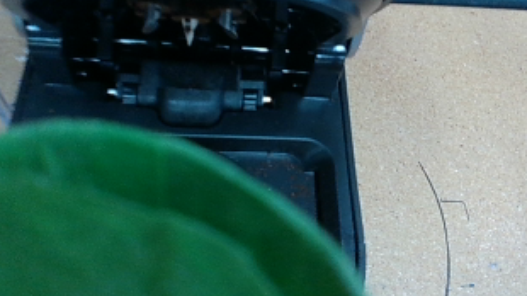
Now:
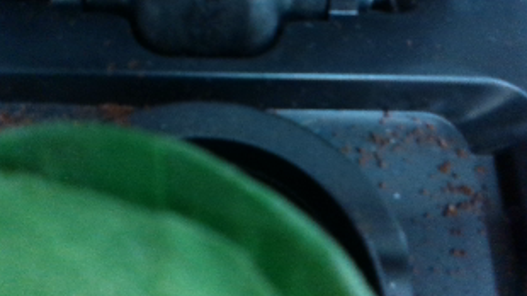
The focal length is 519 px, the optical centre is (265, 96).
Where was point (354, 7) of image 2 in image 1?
[254, 107]
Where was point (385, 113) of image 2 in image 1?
[268, 153]
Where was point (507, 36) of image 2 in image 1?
[319, 121]
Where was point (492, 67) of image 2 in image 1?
[311, 134]
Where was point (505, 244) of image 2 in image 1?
[315, 210]
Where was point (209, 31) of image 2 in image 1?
[191, 117]
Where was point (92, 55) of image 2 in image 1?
[141, 126]
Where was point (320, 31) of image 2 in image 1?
[239, 117]
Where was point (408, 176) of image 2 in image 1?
[276, 181]
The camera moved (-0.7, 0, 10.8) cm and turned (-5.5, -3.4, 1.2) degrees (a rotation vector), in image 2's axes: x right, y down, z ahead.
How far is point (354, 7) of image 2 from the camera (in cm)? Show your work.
In image 1: (254, 107)
Lens distortion: small
With the camera's turn undone = (254, 107) rotated by (5.5, 3.4, -1.2) degrees = (285, 57)
Parallax in x = 285 - 354 = -69 px
Pixels from centre = 285 - 265 = 20 px
Depth = (focal length * move right - pixels from centre * move ahead) / parallax = (519 * (-0.7) - 20 * 10.8) / (-69) = (-363.3 - 216) / (-69) = -579.3 / (-69) = 8.4 cm
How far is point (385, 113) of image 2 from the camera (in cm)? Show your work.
In image 1: (268, 153)
Lens distortion: small
With the camera's turn undone = (268, 153) rotated by (5.5, 3.4, -1.2) degrees = (299, 103)
Parallax in x = 299 - 385 = -86 px
Pixels from centre = 299 - 265 = 34 px
Depth = (focal length * move right - pixels from centre * move ahead) / parallax = (519 * (-0.7) - 34 * 10.8) / (-86) = (-363.3 - 367.2) / (-86) = -730.5 / (-86) = 8.5 cm
